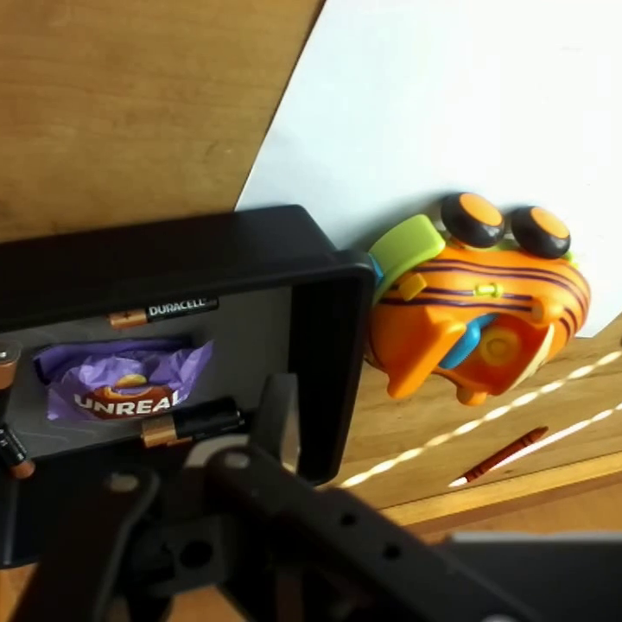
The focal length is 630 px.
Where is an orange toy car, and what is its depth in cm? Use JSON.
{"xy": [480, 309], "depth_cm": 26.3}
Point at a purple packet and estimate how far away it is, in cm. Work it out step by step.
Pixel: (123, 378)
Edges: (122, 341), (128, 418)
Span in pixels = √((128 − 122)² + (418 − 341)²) = 77 px
Real span ≈ 3.4 cm
Distance from the camera = focal length × real span / span in pixels = 630 × 3.4 / 77 = 27.8 cm
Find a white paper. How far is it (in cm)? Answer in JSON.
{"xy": [607, 111], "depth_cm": 27.0}
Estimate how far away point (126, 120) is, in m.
0.206
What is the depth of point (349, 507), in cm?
9.4
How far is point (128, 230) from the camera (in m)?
0.236
